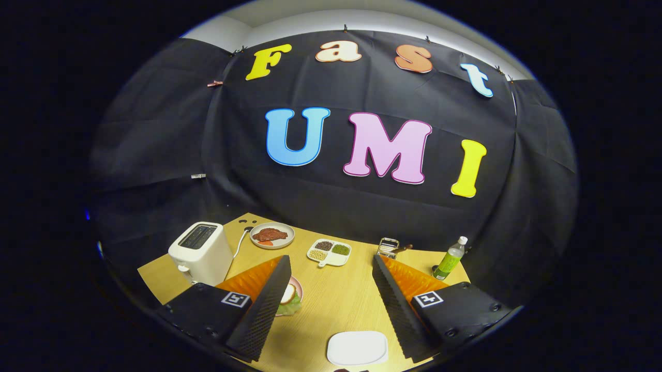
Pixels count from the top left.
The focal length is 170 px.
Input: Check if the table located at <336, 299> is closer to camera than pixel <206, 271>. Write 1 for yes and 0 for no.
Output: 0
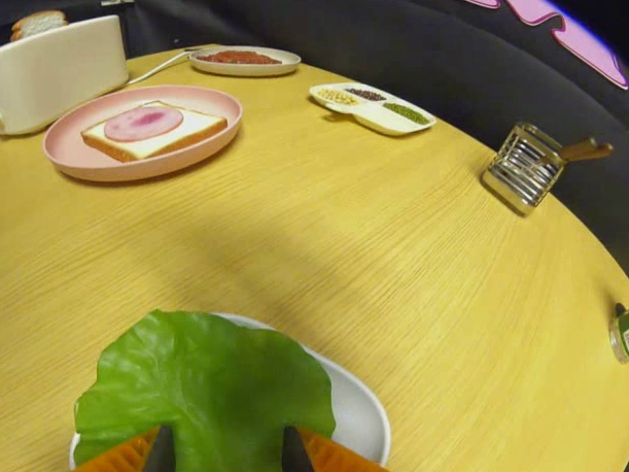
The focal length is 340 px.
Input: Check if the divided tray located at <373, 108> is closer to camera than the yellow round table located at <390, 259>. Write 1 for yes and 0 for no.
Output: 0
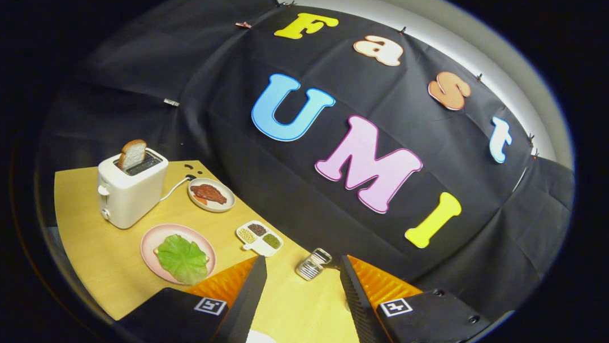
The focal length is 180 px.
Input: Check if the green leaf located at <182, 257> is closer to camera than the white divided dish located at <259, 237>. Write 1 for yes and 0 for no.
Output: 1
